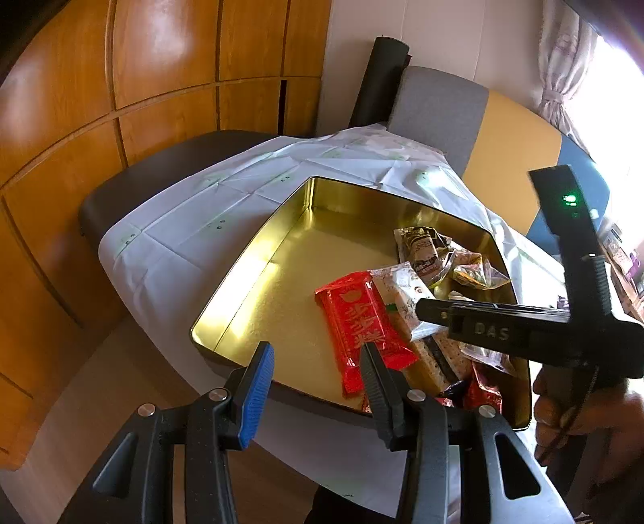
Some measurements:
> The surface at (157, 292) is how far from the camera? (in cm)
23.6
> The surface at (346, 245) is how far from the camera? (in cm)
30.4
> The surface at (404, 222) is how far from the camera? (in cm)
32.6
